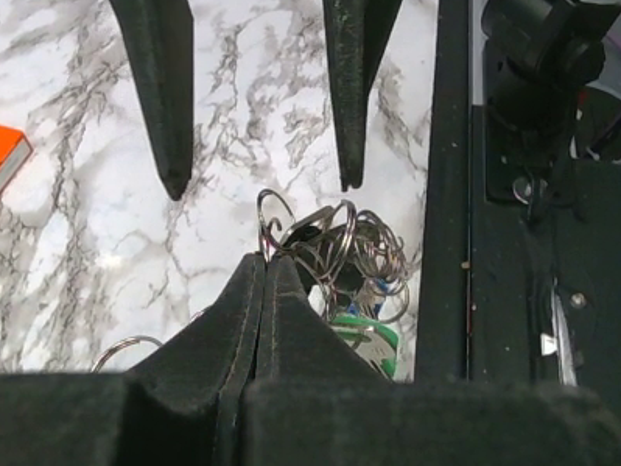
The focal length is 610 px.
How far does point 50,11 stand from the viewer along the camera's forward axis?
2.115 feet

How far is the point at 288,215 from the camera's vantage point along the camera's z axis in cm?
49.6

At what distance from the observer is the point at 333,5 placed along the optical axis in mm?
129

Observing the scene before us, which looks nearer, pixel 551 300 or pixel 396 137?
pixel 551 300

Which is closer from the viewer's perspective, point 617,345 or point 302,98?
point 617,345

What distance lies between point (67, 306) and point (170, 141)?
1.163 ft

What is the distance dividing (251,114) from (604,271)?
32.2 centimetres

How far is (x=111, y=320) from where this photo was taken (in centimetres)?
44.6

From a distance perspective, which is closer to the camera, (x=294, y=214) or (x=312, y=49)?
(x=294, y=214)

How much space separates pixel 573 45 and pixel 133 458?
0.46 m

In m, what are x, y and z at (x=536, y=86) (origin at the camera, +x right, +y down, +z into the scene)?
(0.180, -0.117, 0.483)

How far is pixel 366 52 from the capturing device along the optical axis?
134 millimetres

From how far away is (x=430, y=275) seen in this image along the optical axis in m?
0.47

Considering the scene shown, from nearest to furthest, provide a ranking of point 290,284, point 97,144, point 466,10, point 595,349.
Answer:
point 290,284, point 595,349, point 97,144, point 466,10

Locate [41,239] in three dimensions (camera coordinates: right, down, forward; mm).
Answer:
(-217, 5, 484)

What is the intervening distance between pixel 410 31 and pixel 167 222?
32.1 centimetres

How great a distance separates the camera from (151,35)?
0.13 metres

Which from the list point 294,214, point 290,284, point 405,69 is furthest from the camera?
point 405,69

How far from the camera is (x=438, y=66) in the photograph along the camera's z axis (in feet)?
1.94

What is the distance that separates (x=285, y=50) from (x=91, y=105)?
7.79 inches

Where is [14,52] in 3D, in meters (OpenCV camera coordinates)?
(-0.307, -0.187, 0.609)

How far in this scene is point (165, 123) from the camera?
0.14 meters

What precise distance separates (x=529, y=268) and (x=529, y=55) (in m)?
0.16
